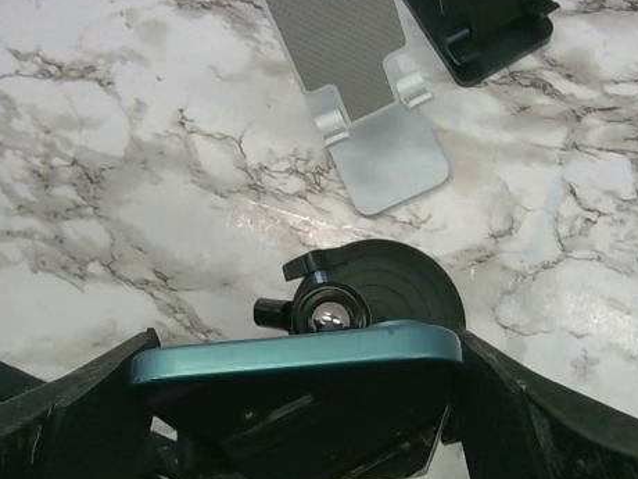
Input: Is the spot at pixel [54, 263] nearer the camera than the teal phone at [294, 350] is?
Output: no
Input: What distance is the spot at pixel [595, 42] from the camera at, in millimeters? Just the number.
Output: 360
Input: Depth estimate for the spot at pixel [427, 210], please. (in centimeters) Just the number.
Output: 35.9
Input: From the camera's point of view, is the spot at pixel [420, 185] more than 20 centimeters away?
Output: yes
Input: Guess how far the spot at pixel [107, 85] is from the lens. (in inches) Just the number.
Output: 16.7
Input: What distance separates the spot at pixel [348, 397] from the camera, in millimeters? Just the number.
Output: 115
